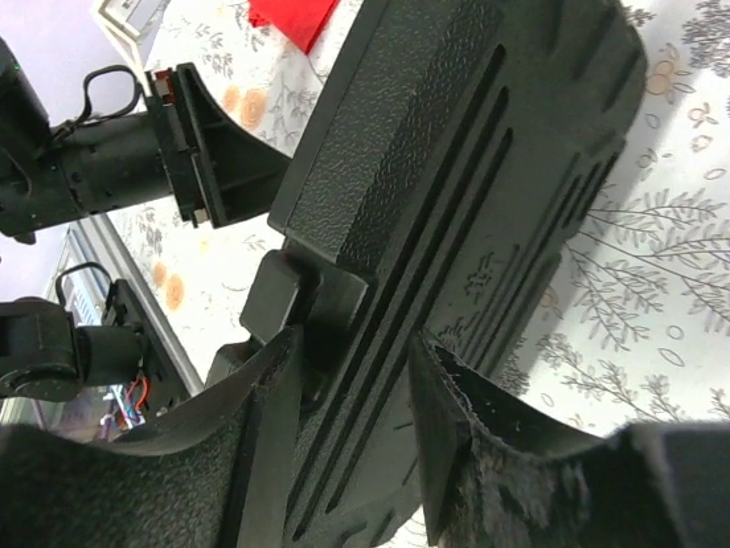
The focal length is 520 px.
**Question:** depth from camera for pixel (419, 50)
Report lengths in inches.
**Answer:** 5.5 in

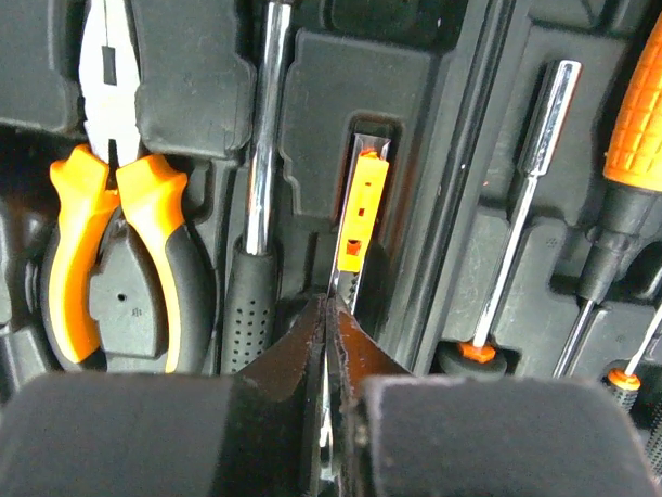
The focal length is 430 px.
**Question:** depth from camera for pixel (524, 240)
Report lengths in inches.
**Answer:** 5.5 in

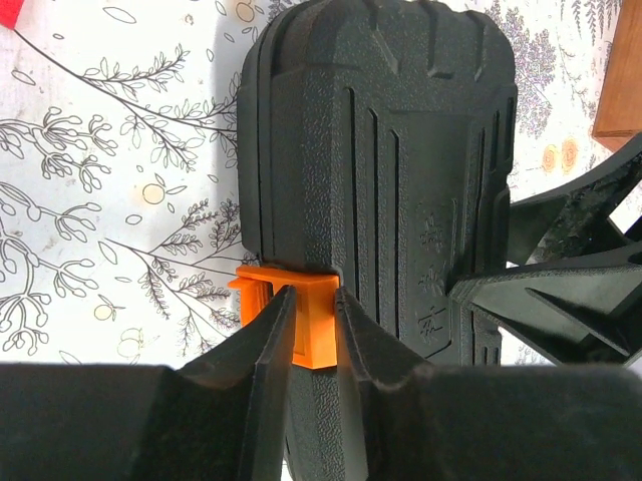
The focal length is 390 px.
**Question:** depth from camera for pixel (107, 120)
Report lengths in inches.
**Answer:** 6.0 in

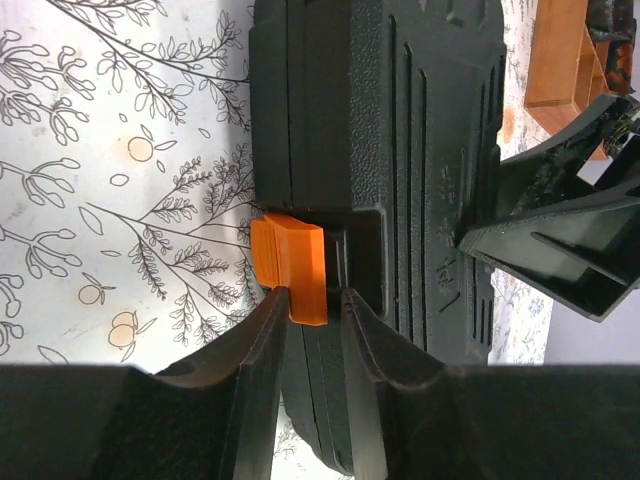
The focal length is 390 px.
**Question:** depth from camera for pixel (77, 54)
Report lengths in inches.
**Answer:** 4.8 in

